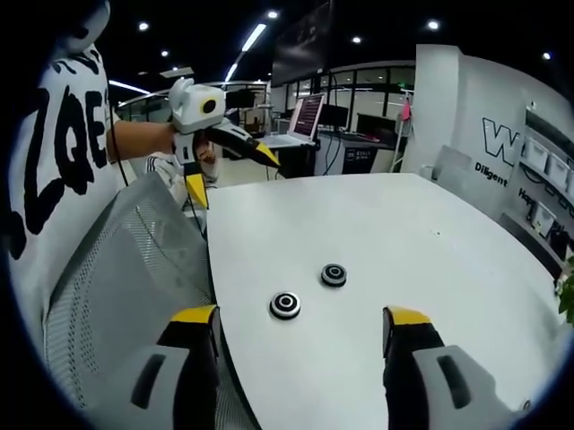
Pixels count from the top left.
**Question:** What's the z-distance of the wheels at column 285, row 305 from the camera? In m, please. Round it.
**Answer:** 0.24 m

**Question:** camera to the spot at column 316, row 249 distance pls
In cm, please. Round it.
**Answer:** 38 cm

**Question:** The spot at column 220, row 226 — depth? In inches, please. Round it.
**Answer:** 17 in

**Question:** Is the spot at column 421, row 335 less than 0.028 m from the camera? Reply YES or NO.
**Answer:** NO

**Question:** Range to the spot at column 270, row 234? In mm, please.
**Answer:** 415 mm

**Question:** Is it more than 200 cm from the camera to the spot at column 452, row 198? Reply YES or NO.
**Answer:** NO

